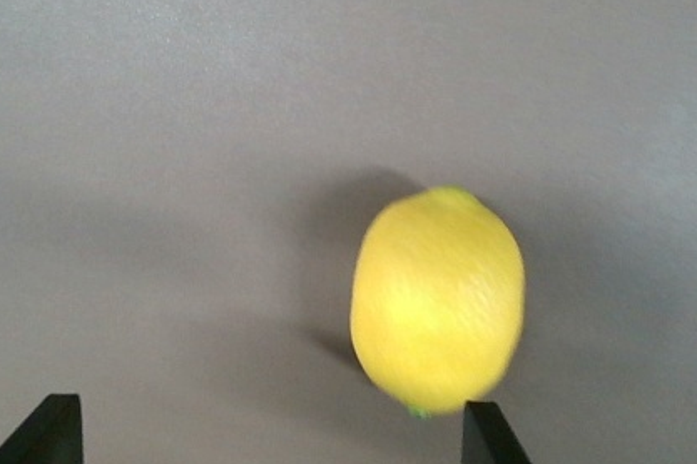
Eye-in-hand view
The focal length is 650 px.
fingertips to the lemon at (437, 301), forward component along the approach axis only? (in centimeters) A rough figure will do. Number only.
6

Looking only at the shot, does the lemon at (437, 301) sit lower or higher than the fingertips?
higher

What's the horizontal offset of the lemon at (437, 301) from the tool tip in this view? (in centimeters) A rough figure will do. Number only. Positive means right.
5

